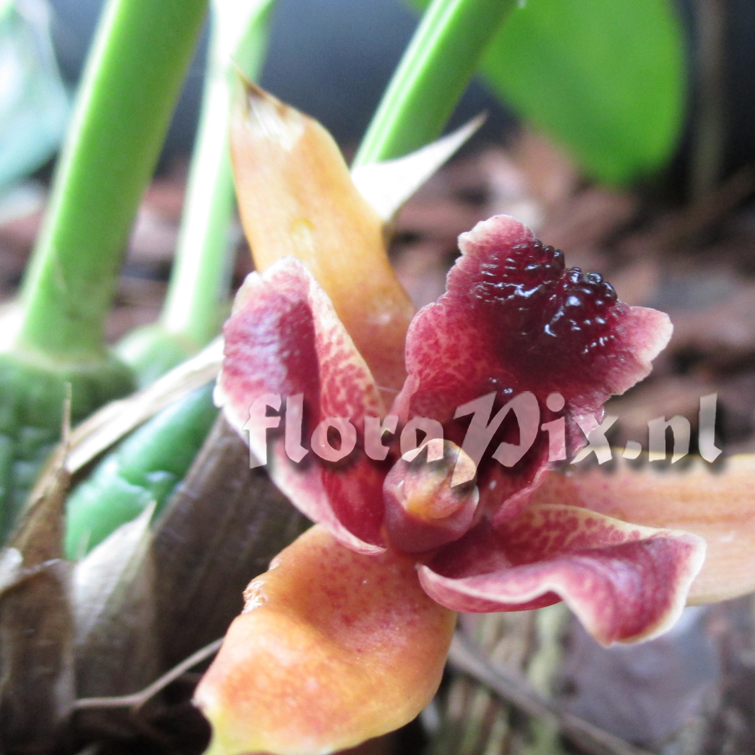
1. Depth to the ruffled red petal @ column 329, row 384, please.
The camera is 5 centimetres from the ruffled red petal @ column 329, row 384.
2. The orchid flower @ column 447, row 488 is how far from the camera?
Depth: 5 centimetres.
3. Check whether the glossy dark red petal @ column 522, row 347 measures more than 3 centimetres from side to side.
no
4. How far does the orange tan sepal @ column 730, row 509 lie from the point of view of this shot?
Looks like 5 centimetres.
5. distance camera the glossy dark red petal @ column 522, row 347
Its depth is about 5 centimetres.
